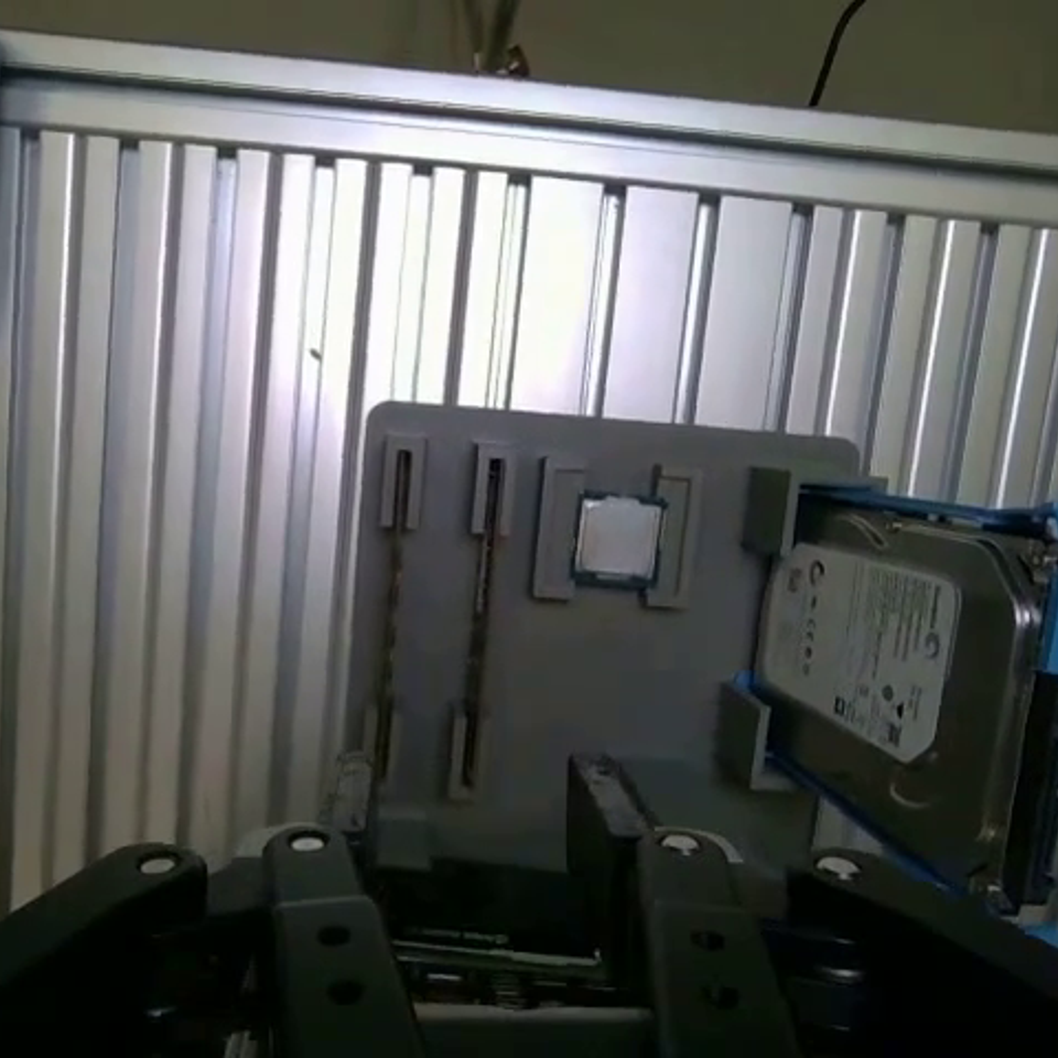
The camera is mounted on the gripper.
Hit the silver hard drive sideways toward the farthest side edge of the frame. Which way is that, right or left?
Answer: Left
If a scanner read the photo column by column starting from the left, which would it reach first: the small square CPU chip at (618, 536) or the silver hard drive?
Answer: The small square CPU chip
